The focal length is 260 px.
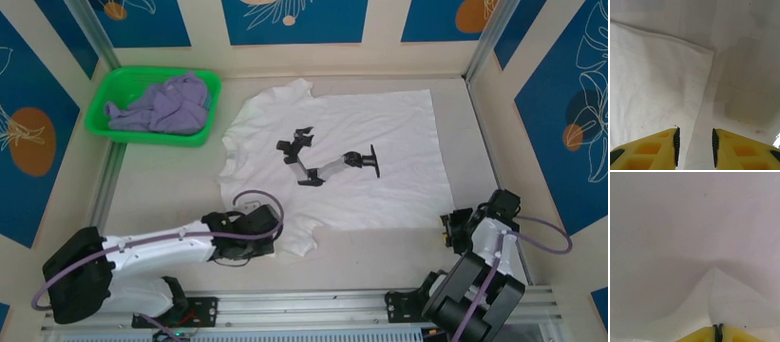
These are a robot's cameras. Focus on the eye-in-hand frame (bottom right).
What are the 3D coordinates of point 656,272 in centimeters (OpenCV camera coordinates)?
(-1.8, 0.7, 12.2)

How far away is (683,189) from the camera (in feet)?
0.38

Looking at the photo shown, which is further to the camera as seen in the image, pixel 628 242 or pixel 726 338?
pixel 628 242

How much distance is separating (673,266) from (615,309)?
33mm

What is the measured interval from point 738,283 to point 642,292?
0.151 ft

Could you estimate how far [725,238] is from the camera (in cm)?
12.3

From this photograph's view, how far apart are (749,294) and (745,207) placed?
0.140 ft

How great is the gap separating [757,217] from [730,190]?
0.72 inches

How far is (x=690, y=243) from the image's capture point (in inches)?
4.77

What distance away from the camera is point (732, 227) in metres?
0.12

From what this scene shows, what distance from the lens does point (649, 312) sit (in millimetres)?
125

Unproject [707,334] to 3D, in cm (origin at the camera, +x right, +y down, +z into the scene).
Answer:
(0.4, 2.5, 8.5)

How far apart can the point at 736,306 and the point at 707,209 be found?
0.05 m

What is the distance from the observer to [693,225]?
0.12 metres

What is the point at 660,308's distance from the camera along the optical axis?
0.12 m

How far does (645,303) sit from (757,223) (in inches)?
2.57

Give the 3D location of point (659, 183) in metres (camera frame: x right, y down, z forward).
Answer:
(-0.016, -0.032, 0.114)

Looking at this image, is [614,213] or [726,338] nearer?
[726,338]

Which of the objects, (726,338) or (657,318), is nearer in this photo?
(726,338)

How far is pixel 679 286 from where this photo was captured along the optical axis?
124 millimetres

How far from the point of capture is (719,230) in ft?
0.40
